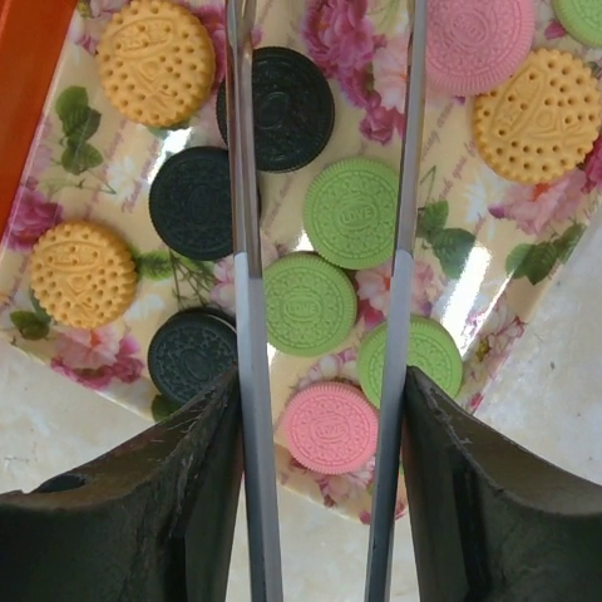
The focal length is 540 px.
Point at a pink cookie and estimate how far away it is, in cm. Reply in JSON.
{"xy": [330, 414], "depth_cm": 24.1}
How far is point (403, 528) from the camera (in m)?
0.262
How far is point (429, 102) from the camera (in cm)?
21.3
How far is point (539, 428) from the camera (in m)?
0.243
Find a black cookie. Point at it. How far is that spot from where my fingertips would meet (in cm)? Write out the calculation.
Where the fingertips would meet: at (326, 379), depth ≈ 14.9 cm
Black cookie: at (290, 84), depth ≈ 20.5 cm
Ahead = object depth - fingertip depth = 20.5 - 14.9 = 5.6 cm
Right of the fingertips ≈ -1.5 cm
Down from the fingertips ≈ -10.4 cm
Distance = √(ahead² + right² + down²) = √(5.6² + (-1.5)² + (-10.4)²) = 11.9 cm
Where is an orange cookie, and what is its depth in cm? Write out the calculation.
Position in the image: (537, 116)
Edge pixels: (486, 163), (593, 78)
Size in pixels = √((593 - 486)² + (163 - 78)²) = 137 px
True size ≈ 4.8 cm
Depth = focal length × true size / size in pixels = 540 × 4.8 / 137 = 18.9 cm
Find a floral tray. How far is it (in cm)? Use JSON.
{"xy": [501, 228], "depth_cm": 22.2}
